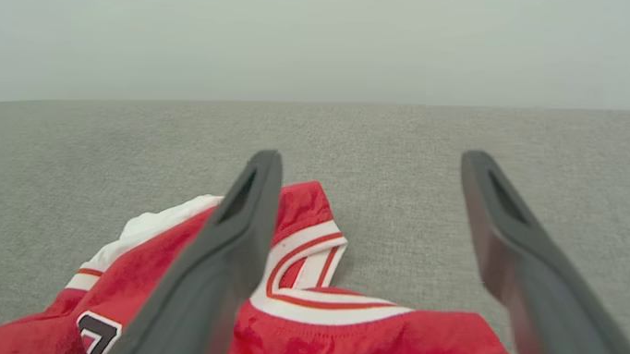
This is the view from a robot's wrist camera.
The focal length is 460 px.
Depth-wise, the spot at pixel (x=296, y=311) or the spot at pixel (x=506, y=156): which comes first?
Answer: The spot at pixel (x=296, y=311) is closer.
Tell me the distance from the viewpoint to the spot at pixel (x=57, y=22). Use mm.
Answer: 733 mm.
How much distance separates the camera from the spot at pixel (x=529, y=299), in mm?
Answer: Estimated at 71 mm.
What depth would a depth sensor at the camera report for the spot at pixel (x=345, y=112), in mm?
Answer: The camera is 480 mm from the spot at pixel (x=345, y=112).
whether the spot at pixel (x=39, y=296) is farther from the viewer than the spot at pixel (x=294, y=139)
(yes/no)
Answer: No.
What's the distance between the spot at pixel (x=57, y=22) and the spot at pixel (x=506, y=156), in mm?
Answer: roughly 714 mm
